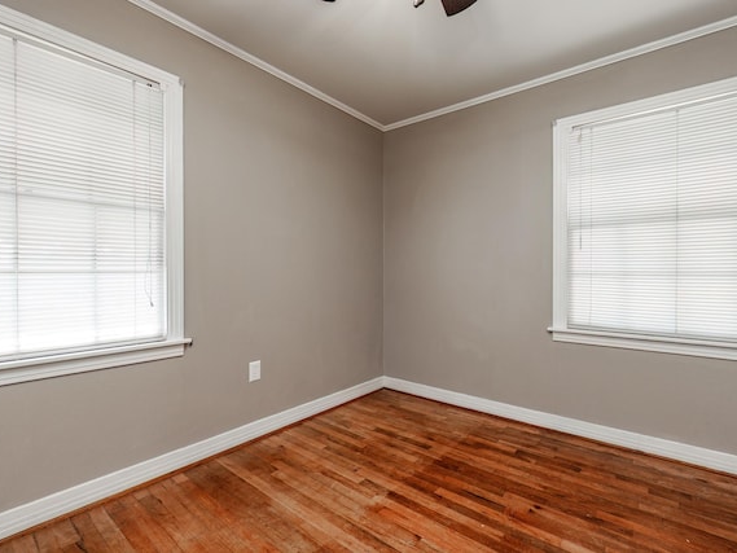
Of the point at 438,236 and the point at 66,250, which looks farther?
the point at 438,236

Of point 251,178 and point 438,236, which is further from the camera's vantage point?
point 438,236

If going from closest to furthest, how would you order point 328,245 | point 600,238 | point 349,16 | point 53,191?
point 53,191
point 349,16
point 600,238
point 328,245

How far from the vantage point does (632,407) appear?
238cm

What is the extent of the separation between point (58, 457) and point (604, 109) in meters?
3.73

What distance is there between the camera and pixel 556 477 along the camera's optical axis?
205 cm

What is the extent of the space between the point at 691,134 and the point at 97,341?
3.57m

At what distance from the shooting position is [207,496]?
1.90 m

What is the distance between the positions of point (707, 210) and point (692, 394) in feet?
3.66

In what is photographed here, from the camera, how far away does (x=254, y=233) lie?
2543 mm

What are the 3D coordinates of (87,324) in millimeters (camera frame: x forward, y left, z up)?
(1858, 1407, -240)

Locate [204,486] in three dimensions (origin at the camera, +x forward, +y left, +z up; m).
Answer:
(1.99, 0.89, -1.13)

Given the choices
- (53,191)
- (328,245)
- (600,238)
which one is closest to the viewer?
(53,191)

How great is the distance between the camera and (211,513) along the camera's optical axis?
177 centimetres

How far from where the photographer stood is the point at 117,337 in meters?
1.95

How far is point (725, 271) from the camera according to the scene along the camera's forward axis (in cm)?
211

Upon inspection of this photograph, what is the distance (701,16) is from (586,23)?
61 cm

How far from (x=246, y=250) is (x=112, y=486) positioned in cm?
147

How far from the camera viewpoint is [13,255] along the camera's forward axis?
164 centimetres

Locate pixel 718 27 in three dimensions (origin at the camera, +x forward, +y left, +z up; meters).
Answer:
(2.09, -2.04, 1.45)

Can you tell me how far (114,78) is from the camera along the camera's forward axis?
1.92 meters

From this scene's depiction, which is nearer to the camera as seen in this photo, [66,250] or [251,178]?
[66,250]

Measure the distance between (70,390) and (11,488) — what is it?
432mm
